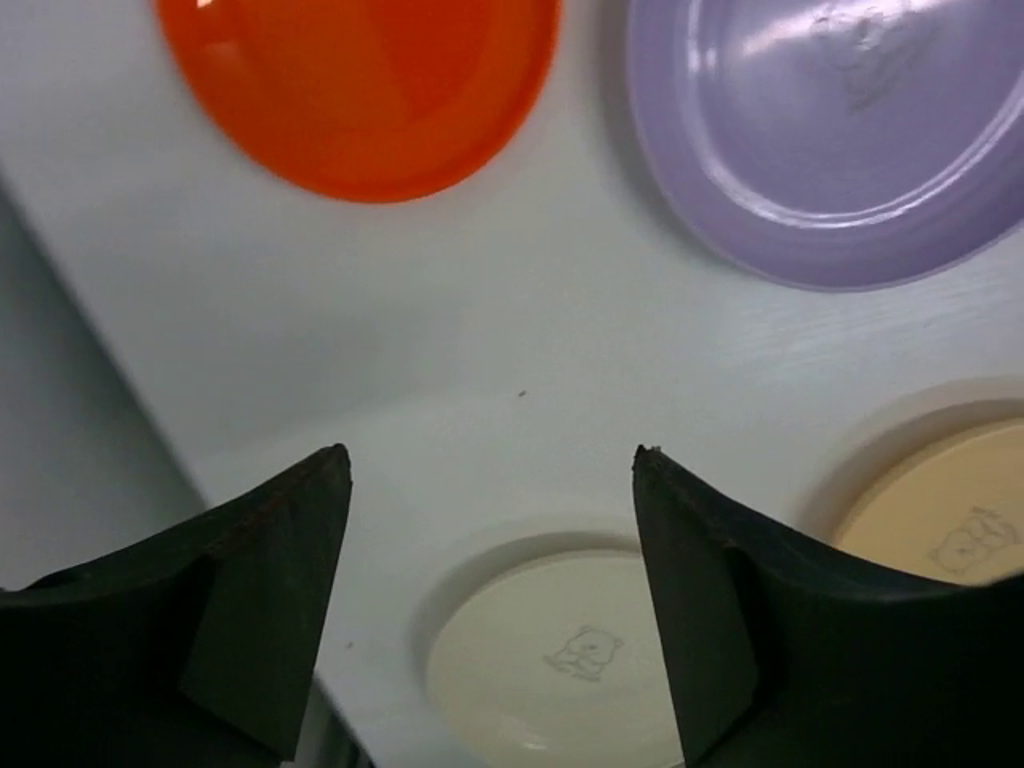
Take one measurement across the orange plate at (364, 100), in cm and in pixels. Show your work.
True size: about 13.3 cm
Edge pixels: (199, 100), (535, 100)
Size in pixels = 535 - 199 = 336 px
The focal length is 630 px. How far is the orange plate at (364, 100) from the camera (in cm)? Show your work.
Distance from the camera = focal length * true size / size in pixels = 630 * 13.3 / 336 = 24.9 cm
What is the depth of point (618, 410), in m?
0.324
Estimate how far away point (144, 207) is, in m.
0.277
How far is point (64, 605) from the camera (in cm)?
5.7
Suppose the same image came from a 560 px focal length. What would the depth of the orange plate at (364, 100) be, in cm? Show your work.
Distance from the camera = focal length * true size / size in pixels = 560 * 13.3 / 336 = 22.2 cm
